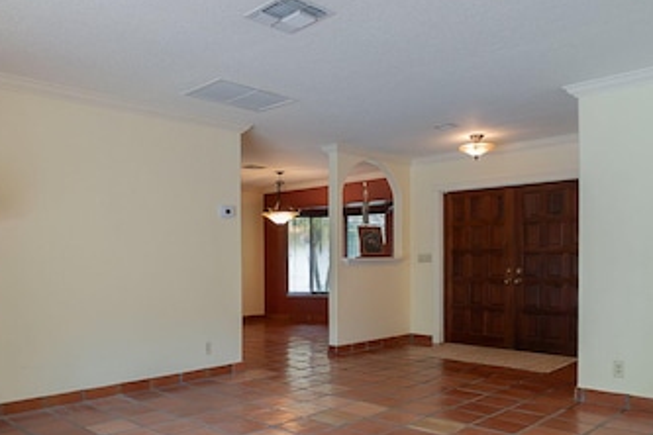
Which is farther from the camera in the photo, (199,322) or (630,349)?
(199,322)

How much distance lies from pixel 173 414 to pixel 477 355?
388 cm

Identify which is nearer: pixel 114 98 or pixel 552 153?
pixel 114 98

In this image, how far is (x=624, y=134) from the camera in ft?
14.2

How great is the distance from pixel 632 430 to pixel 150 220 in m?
4.06

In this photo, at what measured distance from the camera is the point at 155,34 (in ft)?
10.4

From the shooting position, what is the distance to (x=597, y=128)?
14.6 feet

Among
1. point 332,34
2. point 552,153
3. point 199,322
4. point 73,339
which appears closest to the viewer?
point 332,34

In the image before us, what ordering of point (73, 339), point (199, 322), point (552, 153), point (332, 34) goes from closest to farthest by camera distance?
point (332, 34) → point (73, 339) → point (199, 322) → point (552, 153)

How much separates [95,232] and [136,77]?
4.32 ft

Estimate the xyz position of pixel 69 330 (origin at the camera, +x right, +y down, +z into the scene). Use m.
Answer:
(-2.08, 0.91, 4.04)

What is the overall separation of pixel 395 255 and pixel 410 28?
4378 millimetres

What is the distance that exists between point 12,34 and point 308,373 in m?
3.83

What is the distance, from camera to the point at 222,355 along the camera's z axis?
5.19 meters

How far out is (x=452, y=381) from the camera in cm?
500

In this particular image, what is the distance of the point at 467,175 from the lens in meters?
7.07

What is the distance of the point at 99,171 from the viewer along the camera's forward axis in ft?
14.2

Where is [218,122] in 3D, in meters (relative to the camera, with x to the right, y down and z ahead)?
(-1.07, -0.90, 5.19)

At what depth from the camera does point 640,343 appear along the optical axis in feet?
13.6

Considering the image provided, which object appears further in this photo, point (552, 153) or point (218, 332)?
point (552, 153)

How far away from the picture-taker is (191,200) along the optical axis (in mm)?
5028

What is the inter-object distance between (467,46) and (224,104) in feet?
6.82

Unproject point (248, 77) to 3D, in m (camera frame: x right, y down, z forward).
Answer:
(-0.60, -1.01, 3.97)
